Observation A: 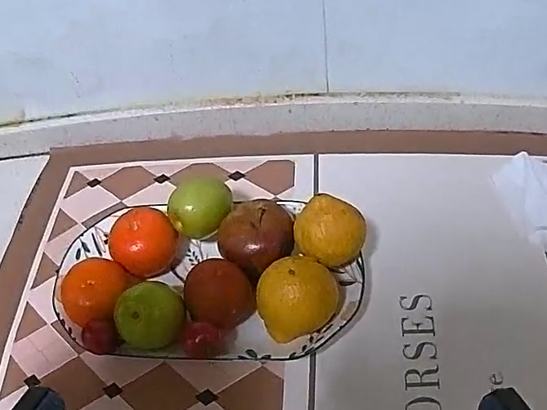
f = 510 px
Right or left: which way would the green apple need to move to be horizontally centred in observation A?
right
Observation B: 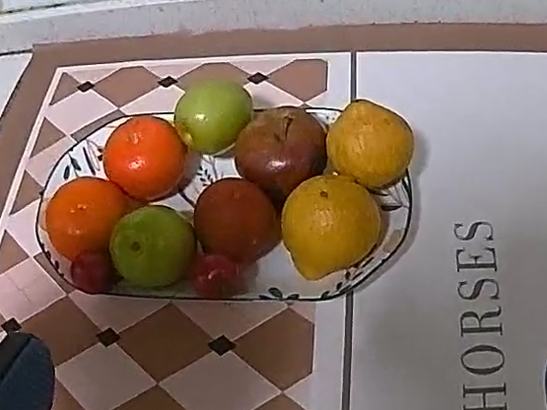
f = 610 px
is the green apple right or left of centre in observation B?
left
